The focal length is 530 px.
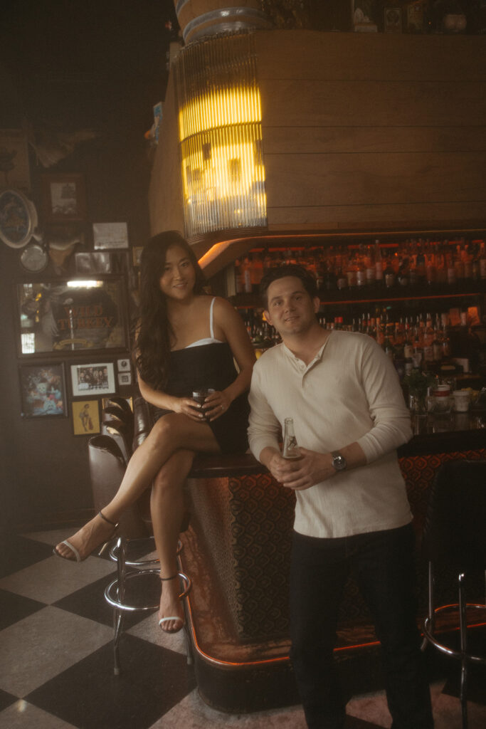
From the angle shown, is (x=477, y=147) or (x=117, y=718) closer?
(x=117, y=718)

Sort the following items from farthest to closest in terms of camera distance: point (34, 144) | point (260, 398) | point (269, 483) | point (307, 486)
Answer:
1. point (34, 144)
2. point (269, 483)
3. point (260, 398)
4. point (307, 486)

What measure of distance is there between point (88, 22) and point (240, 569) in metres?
3.56

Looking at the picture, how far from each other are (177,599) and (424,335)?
3.84m

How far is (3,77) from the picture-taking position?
13.4 feet

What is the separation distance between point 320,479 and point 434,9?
10.0 feet

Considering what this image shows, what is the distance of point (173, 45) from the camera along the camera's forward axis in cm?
338

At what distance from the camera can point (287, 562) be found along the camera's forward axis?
2.18 metres

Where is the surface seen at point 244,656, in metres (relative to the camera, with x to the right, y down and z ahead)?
(0.01, 1.15, 2.09)

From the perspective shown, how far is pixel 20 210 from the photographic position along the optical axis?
4.47 m

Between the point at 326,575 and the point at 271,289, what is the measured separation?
2.98 feet

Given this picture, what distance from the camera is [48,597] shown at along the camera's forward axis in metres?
3.23

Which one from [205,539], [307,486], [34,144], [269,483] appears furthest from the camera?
[34,144]

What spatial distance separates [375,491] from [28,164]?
4262 millimetres

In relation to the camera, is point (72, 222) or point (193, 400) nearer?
point (193, 400)

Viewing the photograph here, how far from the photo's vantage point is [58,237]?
15.1 feet

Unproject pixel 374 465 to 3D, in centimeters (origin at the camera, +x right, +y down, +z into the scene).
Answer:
(40, 30, 159)

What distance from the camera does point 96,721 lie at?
6.85 feet

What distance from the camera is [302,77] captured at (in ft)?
9.30

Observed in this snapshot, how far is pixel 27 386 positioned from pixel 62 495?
3.30 ft

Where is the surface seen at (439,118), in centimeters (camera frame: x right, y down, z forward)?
(112, -140, 301)

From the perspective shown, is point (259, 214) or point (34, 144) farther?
point (34, 144)

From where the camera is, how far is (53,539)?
428 cm
